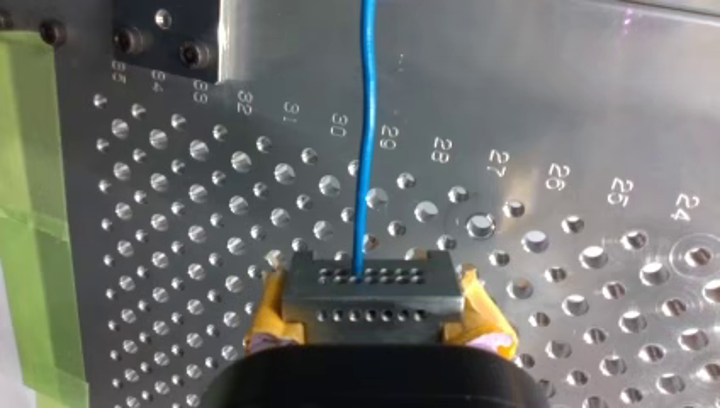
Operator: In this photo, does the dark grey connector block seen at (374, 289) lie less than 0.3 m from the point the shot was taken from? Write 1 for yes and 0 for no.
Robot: 1
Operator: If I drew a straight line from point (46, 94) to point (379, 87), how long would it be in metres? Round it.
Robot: About 0.16 m apart.
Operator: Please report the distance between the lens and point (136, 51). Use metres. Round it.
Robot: Approximately 0.20 m.
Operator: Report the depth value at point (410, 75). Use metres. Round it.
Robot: About 0.18 m.
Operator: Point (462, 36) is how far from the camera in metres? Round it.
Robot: About 0.17 m from the camera.
